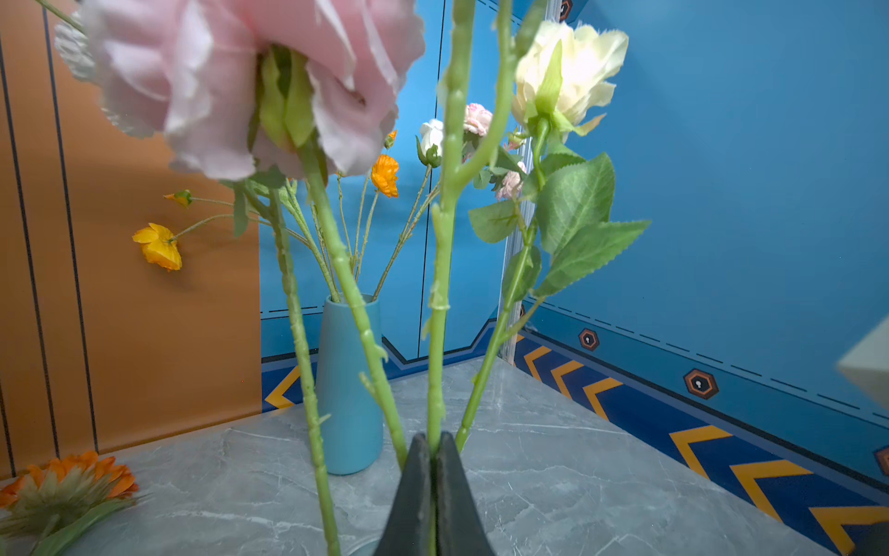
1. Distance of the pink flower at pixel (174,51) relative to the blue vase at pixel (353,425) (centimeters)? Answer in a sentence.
Taking depth into account, the blue vase at pixel (353,425) and the pink flower at pixel (174,51) are 40.9 cm apart.
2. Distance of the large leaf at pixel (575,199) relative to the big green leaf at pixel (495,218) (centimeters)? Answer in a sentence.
Taking depth into account, the big green leaf at pixel (495,218) and the large leaf at pixel (575,199) are 6.2 cm apart.
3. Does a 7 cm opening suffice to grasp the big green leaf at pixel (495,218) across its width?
yes
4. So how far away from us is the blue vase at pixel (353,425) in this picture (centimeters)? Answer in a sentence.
In this image, the depth of the blue vase at pixel (353,425) is roughly 40.1 cm.
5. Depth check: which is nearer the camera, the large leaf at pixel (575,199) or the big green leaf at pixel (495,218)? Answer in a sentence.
Of the large leaf at pixel (575,199) and the big green leaf at pixel (495,218), the lower depth value goes to the large leaf.
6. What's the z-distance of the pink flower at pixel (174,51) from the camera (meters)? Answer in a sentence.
From the lens, the pink flower at pixel (174,51) is about 0.065 m away.
